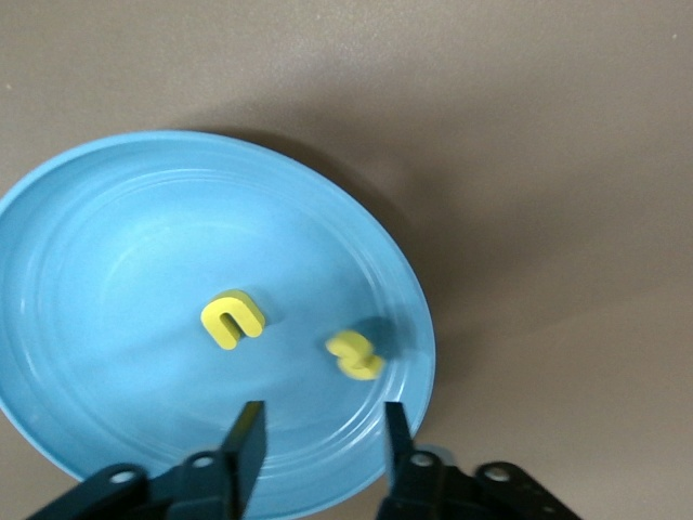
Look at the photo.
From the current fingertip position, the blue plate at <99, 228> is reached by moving 94 millimeters left, 76 millimeters up and 15 millimeters forward.
